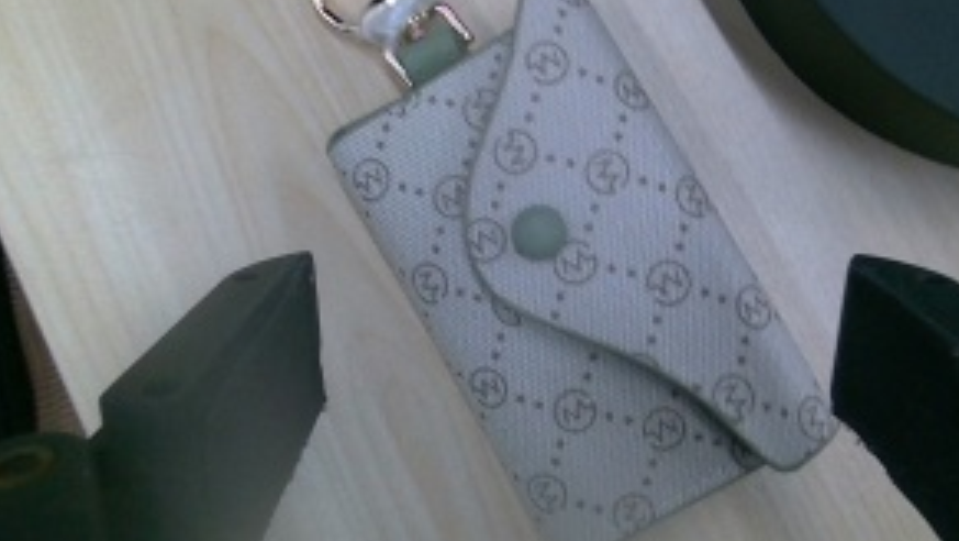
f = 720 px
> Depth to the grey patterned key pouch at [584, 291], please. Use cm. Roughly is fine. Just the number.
14
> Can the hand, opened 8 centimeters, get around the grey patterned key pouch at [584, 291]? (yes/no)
yes
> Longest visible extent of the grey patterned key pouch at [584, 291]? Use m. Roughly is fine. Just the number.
0.10
